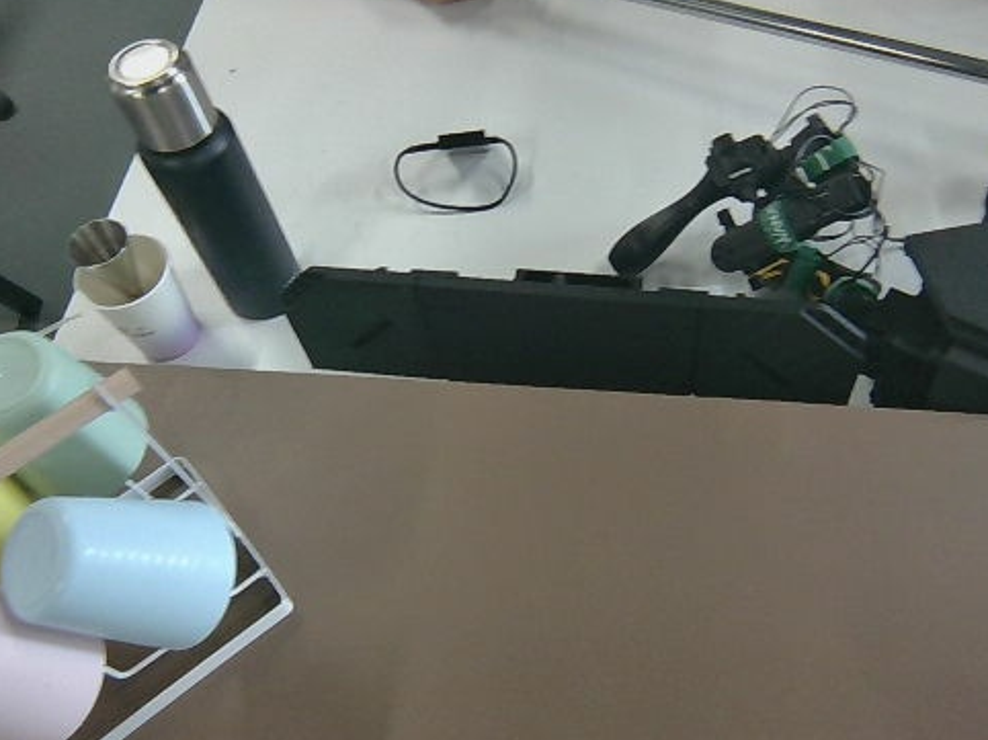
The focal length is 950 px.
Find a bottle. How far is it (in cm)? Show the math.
Position in the image: (193, 154)
Endpoints: (168, 201), (244, 156)
Size in pixels = √((244 - 168)² + (201 - 156)²) = 88 px
Physical size ≈ 6.6 cm
Distance from the camera = focal length × physical size / size in pixels = 950 × 6.6 / 88 = 71.2 cm
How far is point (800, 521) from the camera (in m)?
0.575
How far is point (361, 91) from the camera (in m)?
0.983
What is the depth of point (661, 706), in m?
0.524
